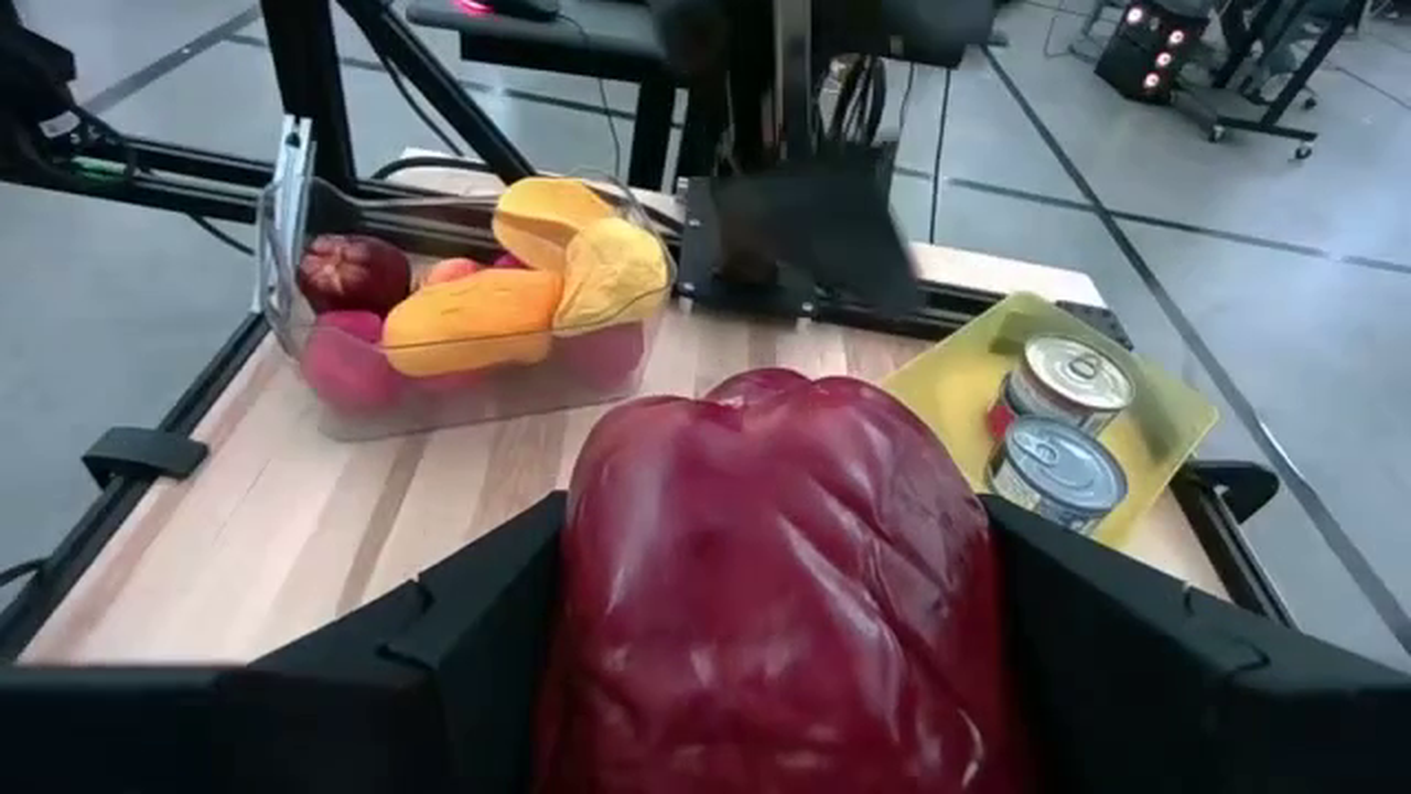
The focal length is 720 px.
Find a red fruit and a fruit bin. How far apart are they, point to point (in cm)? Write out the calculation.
Red fruit: pixel (356, 267), depth ≈ 47.2 cm
Fruit bin: pixel (393, 387), depth ≈ 45.6 cm
Difference across the image ≈ 8.6 cm
Depth difference = 47.2 − 45.6 = 1.6 cm
Distance = √(difference across the image² + depth difference²) = √(8.6² + 1.6²) = 8.7 cm
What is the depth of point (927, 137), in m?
3.31
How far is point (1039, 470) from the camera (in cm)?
48.1
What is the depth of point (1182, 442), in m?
0.55
